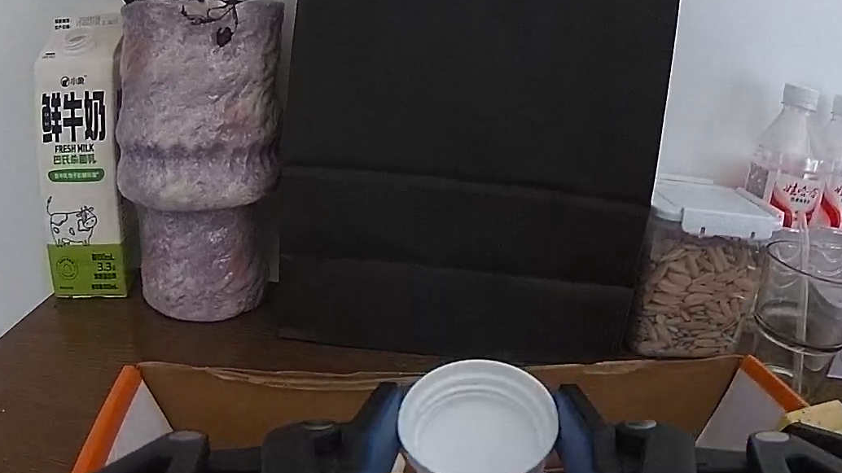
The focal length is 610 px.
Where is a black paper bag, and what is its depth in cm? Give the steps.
Position in the image: (485, 110)
Edge pixels: (286, 104), (660, 145)
Size in the image = sqrt((660 - 286)**2 + (145 - 104)**2) = 376 px
Real size ~ 25.3 cm
Distance from the camera = focal length * real size / size in the image = 610 * 25.3 / 376 = 41.0 cm
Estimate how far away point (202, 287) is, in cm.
42.9
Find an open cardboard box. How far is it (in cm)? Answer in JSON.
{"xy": [291, 392], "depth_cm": 27.0}
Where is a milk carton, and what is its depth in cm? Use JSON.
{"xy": [77, 159], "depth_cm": 40.3}
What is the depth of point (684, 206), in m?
0.420
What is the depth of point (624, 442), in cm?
10.1
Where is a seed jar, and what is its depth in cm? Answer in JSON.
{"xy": [696, 282], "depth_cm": 44.0}
